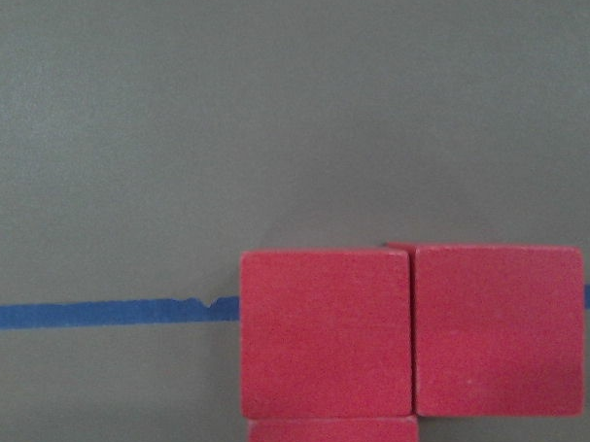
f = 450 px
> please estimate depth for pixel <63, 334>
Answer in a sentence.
Pixel <63, 334> sits about 18.3 centimetres away.
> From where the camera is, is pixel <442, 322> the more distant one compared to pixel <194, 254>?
Nope.
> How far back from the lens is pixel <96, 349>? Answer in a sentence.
I'd estimate 18.3 centimetres.
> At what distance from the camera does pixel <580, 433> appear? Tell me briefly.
18.3 centimetres.
